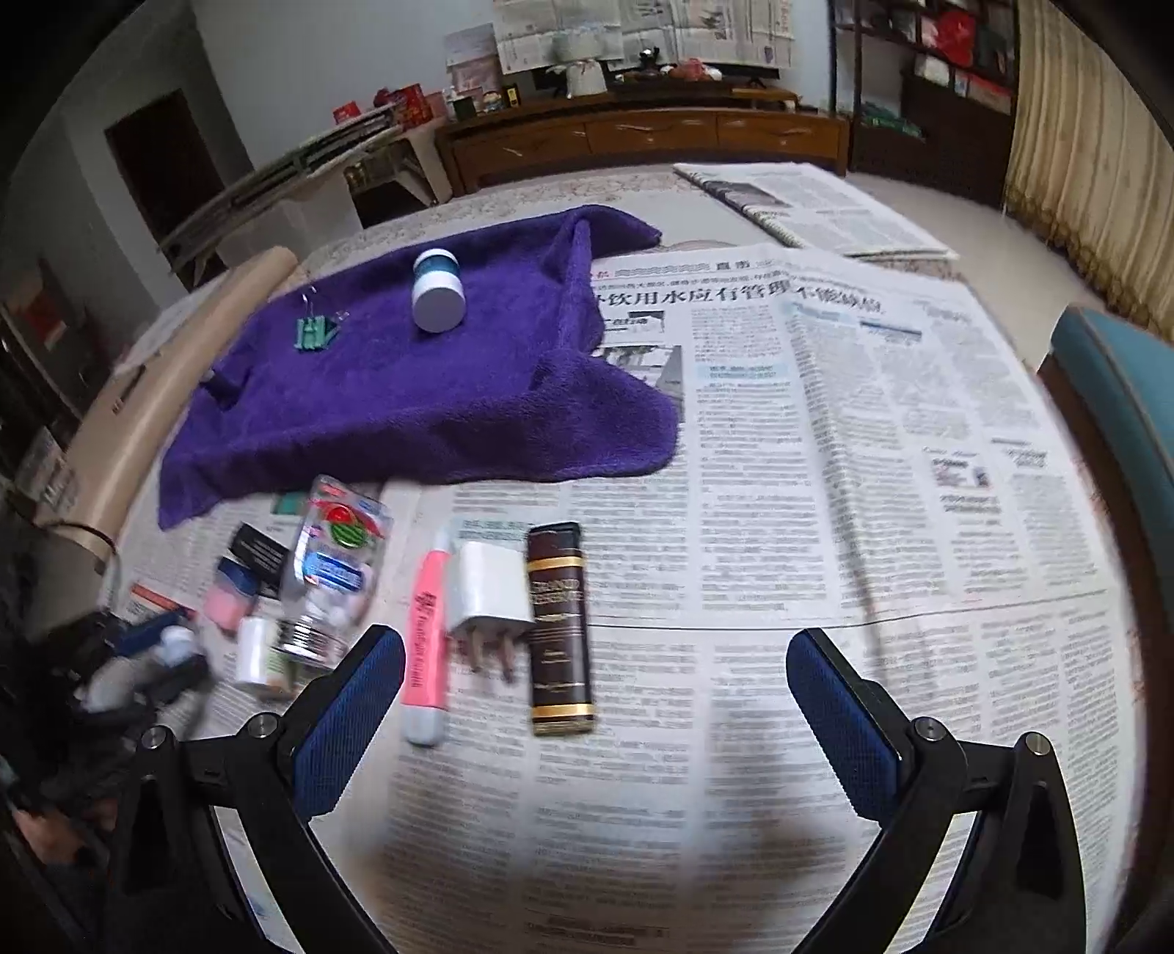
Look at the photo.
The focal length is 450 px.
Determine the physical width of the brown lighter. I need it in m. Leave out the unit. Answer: 0.019
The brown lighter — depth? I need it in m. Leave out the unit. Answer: 0.139
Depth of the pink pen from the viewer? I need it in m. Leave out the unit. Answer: 0.146
